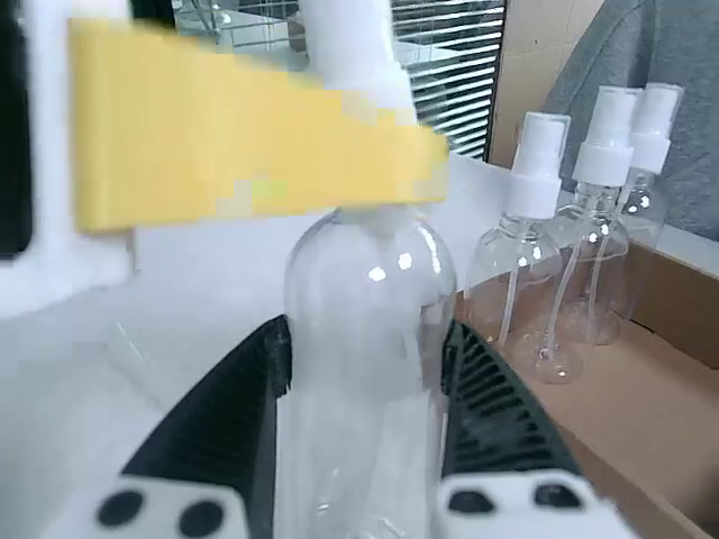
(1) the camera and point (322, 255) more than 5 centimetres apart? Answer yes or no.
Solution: yes
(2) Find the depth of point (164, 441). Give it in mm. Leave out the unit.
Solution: 92
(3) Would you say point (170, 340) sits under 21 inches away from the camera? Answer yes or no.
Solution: yes
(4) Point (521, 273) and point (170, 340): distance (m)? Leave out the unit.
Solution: 0.220
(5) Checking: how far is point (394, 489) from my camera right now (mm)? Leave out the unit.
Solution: 137
